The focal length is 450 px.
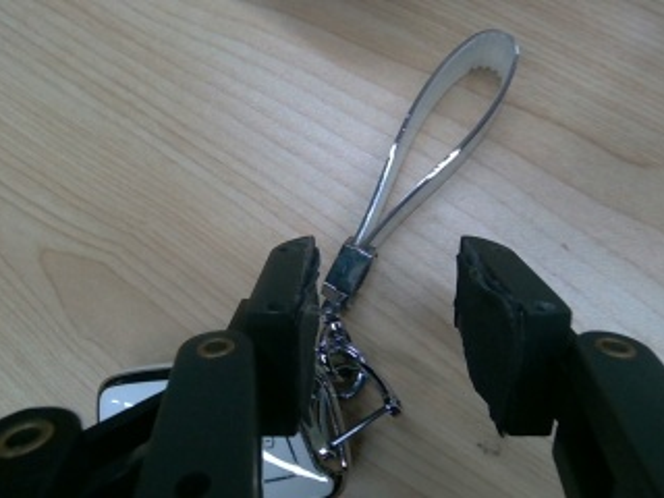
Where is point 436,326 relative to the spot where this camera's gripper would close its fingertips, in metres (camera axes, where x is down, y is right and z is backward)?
(0.016, 0.017, -0.018)

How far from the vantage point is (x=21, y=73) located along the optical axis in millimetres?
171

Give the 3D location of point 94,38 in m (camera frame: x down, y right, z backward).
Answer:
(-0.078, -0.087, -0.169)

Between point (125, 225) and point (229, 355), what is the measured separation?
4.01 inches

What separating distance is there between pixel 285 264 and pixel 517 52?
0.107 metres

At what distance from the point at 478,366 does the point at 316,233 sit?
0.070 meters

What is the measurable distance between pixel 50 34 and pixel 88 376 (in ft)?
0.417

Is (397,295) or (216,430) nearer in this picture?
(216,430)

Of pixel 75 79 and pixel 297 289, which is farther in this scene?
pixel 75 79

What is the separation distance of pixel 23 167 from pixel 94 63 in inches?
1.77

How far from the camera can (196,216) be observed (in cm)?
14.9

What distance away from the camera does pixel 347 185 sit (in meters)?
0.142

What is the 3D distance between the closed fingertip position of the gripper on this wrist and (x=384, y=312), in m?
0.024

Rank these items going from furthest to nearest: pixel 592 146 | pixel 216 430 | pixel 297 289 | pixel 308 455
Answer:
pixel 592 146 > pixel 308 455 > pixel 297 289 > pixel 216 430

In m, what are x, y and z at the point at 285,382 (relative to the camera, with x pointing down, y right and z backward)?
(0.022, -0.008, -0.076)

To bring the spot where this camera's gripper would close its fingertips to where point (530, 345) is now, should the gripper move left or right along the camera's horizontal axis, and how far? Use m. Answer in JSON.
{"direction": "right", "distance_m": 0.018}

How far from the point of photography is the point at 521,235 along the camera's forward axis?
13.0 cm

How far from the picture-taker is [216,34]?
16.0 centimetres

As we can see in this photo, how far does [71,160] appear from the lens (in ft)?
0.527

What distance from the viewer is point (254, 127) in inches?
5.95

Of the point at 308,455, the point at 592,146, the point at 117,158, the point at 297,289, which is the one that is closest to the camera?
the point at 297,289

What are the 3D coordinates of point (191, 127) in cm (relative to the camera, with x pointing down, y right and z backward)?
(-4.1, -4.7, -15.5)

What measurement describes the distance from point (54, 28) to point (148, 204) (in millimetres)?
83

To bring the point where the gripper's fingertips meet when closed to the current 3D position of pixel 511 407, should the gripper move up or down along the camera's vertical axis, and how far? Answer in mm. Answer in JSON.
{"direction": "down", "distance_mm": 20}

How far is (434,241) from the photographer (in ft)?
0.440

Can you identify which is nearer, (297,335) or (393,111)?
(297,335)

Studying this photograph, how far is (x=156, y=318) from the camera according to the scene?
0.145 m
